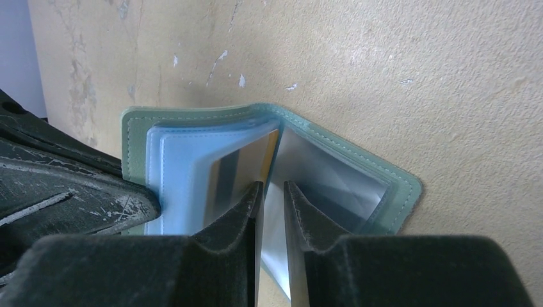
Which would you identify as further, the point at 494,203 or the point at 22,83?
the point at 22,83

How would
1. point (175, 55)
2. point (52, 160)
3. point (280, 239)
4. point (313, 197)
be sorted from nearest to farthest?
point (52, 160)
point (313, 197)
point (280, 239)
point (175, 55)

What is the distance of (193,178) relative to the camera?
0.116m

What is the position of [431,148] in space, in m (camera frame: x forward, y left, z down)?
(0.106, -0.059, -0.004)

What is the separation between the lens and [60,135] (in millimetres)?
123

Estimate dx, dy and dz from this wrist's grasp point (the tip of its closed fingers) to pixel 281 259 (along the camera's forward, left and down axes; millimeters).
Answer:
(22, -5, 48)

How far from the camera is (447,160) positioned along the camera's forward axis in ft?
0.338

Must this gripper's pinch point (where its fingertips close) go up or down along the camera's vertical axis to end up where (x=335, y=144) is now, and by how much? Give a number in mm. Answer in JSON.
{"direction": "up", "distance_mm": 22}

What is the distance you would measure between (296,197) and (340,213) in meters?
0.033

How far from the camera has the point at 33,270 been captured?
0.105ft

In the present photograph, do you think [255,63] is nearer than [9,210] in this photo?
No

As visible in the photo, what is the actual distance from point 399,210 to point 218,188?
0.265 feet

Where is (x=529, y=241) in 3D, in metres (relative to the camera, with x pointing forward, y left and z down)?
(0.093, -0.085, 0.028)

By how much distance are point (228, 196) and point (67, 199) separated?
6.7 cm

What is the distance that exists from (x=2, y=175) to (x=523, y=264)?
0.195 m

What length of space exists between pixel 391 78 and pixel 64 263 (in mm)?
113

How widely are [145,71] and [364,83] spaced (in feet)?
0.631

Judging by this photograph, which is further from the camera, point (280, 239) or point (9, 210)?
point (280, 239)

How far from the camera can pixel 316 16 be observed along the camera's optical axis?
124 mm

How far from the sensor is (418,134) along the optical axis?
0.108 m

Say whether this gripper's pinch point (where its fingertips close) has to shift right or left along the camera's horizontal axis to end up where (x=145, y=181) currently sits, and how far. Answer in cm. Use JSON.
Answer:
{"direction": "left", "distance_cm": 5.3}

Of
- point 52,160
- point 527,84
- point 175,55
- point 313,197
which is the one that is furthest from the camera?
point 175,55

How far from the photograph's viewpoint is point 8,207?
0.113 m

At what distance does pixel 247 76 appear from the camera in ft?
0.522

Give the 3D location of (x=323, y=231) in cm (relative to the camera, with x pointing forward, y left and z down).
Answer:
(8.1, -1.3, 2.1)

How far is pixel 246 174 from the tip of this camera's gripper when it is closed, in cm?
1.6

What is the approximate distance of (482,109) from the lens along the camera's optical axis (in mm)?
93
